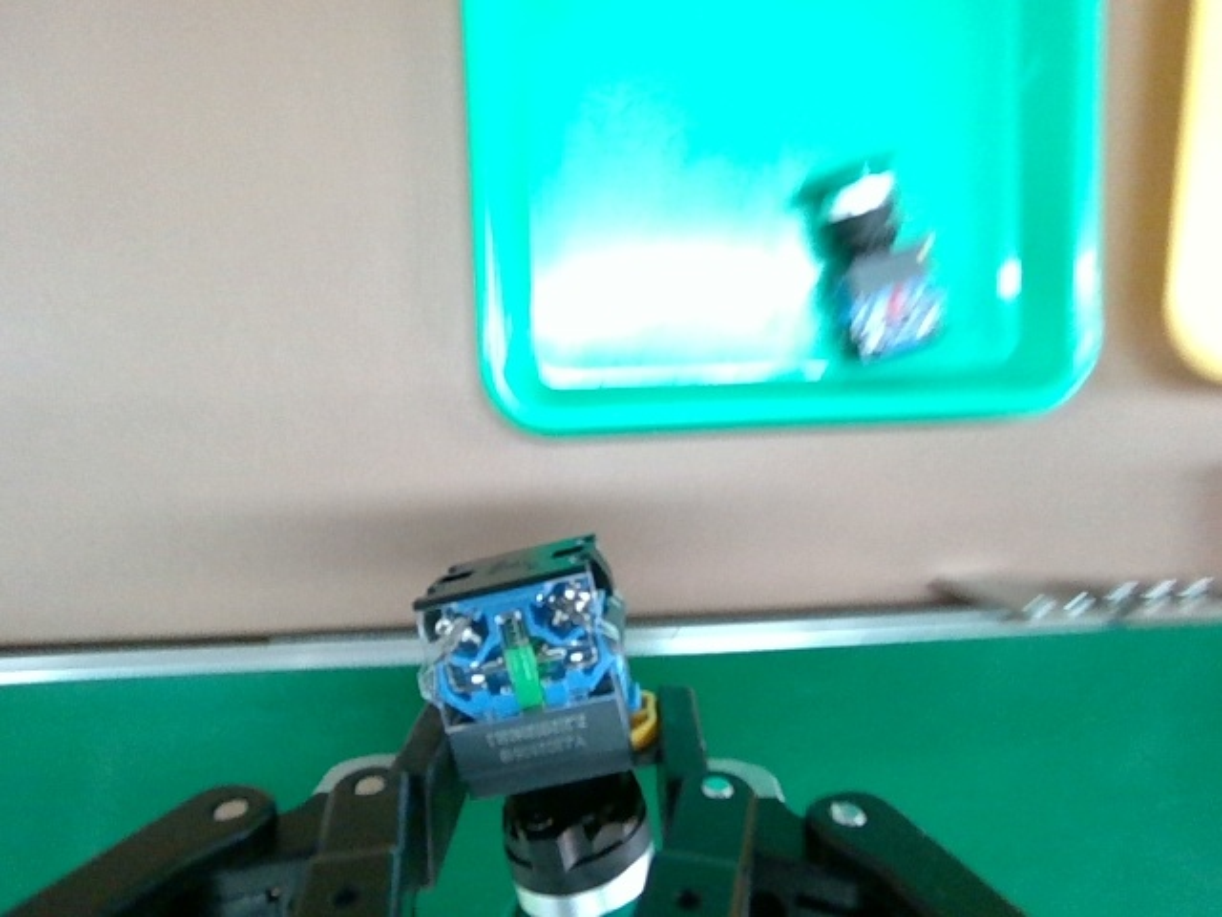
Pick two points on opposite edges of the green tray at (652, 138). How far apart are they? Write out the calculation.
Real size ≈ 25.2 cm
Edge pixels: (474, 216), (1096, 216)
Size in the image = 1096 - 474 = 622 px
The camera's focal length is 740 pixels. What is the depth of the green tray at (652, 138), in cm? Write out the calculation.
Depth = focal length * real size / size in the image = 740 * 25.2 / 622 = 30.0 cm
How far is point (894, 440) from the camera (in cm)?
32.7
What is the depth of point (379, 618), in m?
0.323
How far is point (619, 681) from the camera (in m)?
0.134
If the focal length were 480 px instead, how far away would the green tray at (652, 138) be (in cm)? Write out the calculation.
Depth = focal length * real size / size in the image = 480 * 25.2 / 622 = 19.4 cm
